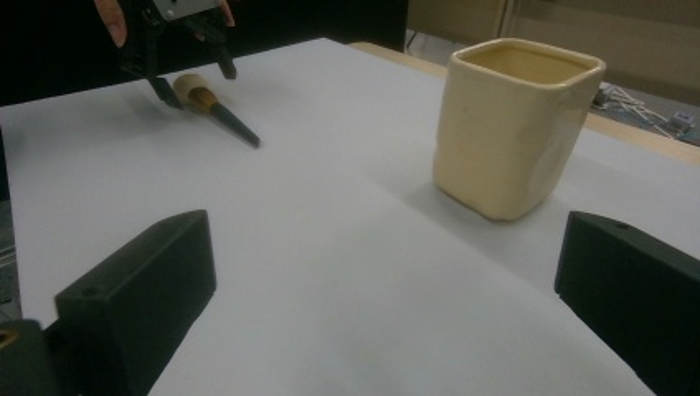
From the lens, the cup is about 20.8 centimeters away.
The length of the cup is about 13.4 centimeters.
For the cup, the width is 9.6 centimeters.
